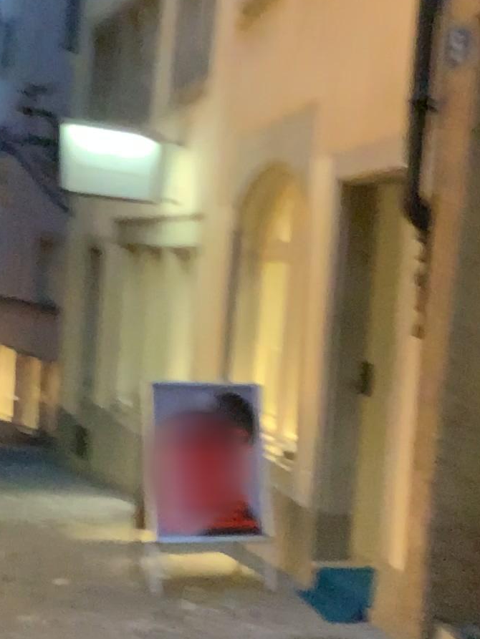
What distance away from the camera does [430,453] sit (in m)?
4.34

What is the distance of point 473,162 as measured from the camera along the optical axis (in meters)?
4.39

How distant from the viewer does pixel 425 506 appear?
14.4ft

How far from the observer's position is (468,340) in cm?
439

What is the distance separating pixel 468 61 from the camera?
4.41 m
